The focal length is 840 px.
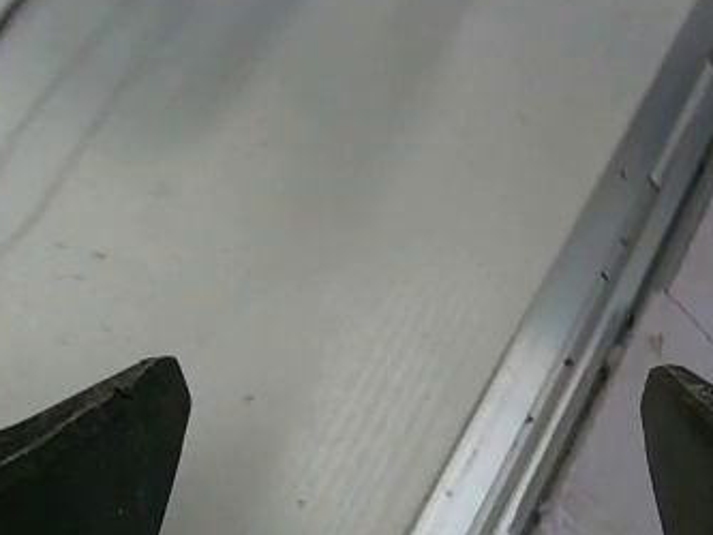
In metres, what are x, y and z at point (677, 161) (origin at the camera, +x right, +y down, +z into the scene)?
(0.143, -0.047, 0.363)

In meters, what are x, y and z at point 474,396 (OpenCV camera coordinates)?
(0.044, 0.048, 0.306)

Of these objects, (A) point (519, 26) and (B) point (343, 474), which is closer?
(B) point (343, 474)

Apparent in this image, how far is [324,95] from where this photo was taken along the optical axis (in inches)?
12.53

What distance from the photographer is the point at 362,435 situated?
11.43 inches

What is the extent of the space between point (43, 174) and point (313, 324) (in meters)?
0.100

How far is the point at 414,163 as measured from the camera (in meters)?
0.322

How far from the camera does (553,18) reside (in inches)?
14.16

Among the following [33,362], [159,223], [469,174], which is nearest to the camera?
[33,362]

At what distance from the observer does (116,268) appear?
28.1 centimetres

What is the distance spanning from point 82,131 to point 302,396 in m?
0.114

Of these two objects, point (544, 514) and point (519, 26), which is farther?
point (519, 26)

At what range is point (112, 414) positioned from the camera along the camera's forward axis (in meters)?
0.125

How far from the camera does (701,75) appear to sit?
1.246 feet

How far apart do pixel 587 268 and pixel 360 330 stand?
101 millimetres

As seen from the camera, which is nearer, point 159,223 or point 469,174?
point 159,223

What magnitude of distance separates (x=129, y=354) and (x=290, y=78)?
0.116 metres

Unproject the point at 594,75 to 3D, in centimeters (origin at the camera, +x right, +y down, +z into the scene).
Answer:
(10.3, -8.3, 35.9)

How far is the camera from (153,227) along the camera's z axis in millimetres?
287

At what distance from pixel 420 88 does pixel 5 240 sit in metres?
0.159

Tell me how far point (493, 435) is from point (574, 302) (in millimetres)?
65

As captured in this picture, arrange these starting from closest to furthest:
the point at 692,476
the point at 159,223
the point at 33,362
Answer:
the point at 692,476 < the point at 33,362 < the point at 159,223

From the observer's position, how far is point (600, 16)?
0.368m
